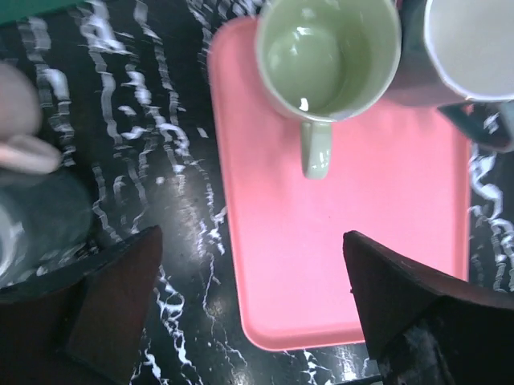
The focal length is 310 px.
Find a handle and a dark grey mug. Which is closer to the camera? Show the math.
Handle: pixel (316, 132), depth: about 20.5 cm
Dark grey mug: pixel (455, 68), depth: about 16.7 cm
Comparison: 16.7 < 20.5
Closer to the camera: dark grey mug
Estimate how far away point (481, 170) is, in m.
0.293
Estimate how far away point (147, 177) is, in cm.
28.8
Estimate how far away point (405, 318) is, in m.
0.089
